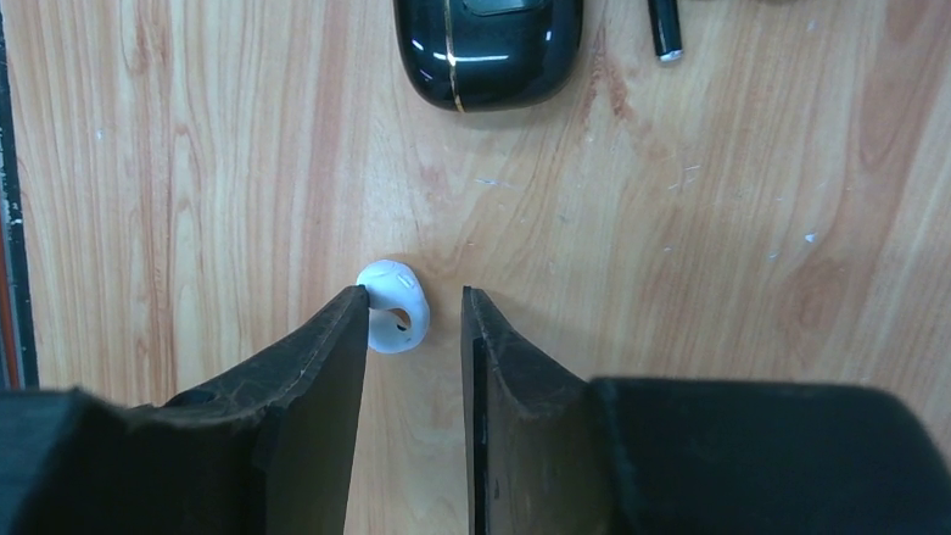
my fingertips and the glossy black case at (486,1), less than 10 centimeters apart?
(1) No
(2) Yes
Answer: 2
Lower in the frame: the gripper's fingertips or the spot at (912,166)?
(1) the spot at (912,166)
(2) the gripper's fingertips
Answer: 2
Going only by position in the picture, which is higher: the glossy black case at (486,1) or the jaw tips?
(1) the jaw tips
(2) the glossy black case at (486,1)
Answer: 2
